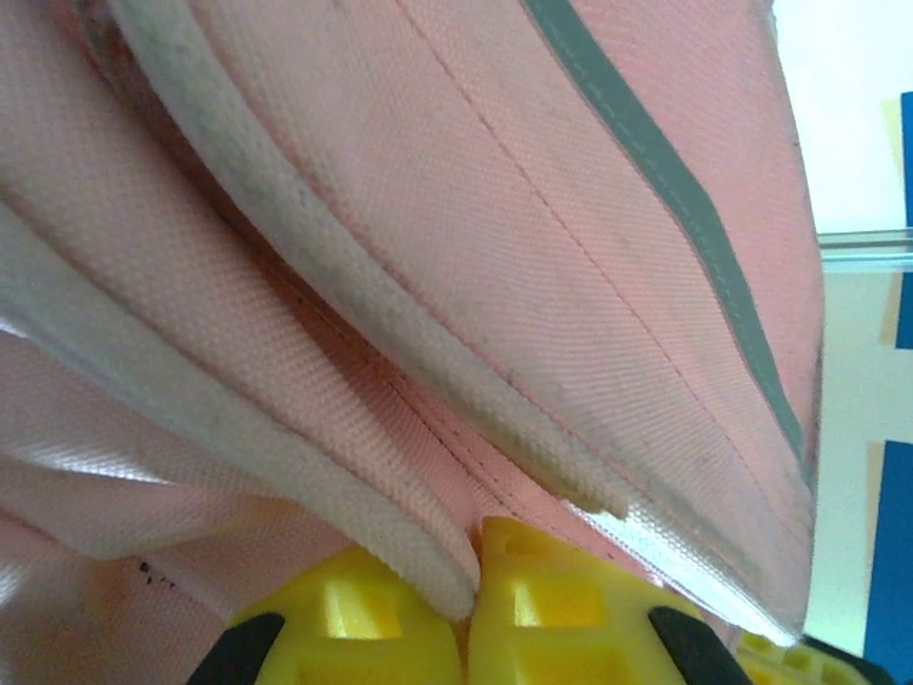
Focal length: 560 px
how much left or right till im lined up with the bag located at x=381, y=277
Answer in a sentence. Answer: In the left-right direction, the bag is displaced from the claw by 0.010 metres to the left.
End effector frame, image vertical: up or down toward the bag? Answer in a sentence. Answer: For pointing at the bag, the required shift in the wrist image is up.
